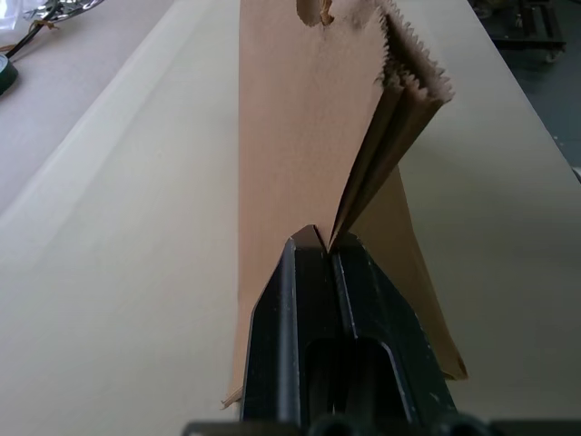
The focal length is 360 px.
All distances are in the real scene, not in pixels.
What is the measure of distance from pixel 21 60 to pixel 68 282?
1.198 feet

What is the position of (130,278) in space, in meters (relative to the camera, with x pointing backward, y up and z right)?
(-0.204, -0.033, -0.092)

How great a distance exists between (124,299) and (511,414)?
190 mm

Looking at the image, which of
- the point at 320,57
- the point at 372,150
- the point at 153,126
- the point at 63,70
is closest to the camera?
the point at 372,150

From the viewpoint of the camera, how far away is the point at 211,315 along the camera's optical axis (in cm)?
18.4

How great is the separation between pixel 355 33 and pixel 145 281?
0.176m

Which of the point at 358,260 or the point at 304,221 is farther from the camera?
the point at 304,221

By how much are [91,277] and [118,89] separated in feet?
0.723

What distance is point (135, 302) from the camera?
0.635 feet

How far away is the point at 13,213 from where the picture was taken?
9.81 inches

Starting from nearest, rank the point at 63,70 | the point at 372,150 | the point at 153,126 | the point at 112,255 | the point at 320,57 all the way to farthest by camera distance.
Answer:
the point at 372,150 < the point at 320,57 < the point at 112,255 < the point at 153,126 < the point at 63,70

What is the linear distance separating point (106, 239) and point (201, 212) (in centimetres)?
6.2

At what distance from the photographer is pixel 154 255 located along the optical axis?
212mm

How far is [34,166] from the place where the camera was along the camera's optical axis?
28.2 cm

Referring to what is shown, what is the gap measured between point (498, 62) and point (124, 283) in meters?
0.337

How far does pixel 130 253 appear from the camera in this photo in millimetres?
214

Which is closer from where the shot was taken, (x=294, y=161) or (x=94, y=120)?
(x=294, y=161)

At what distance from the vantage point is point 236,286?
19.3cm

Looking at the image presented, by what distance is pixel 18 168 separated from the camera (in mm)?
283

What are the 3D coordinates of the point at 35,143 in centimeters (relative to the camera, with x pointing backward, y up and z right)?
(-30.2, 6.5, -21.8)

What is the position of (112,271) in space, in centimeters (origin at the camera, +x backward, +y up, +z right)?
(-20.8, -3.0, -10.4)

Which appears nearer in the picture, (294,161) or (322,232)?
(322,232)

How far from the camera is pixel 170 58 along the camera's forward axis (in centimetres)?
38.0
